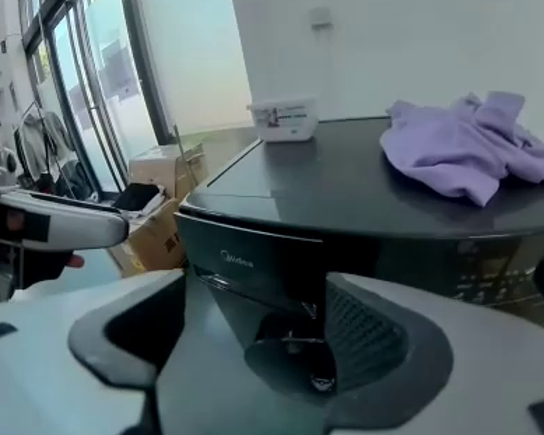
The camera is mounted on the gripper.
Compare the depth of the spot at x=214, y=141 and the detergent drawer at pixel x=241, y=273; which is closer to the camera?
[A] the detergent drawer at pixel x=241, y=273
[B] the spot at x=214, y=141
A
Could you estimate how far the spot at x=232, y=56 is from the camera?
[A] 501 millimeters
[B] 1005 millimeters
B
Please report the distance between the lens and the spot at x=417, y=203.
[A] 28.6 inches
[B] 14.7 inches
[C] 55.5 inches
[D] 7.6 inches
D
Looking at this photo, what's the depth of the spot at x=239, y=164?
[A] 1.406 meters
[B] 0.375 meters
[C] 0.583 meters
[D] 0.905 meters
B
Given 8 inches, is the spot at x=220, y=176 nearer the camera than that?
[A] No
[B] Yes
A
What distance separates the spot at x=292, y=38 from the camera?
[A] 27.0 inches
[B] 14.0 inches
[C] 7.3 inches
A
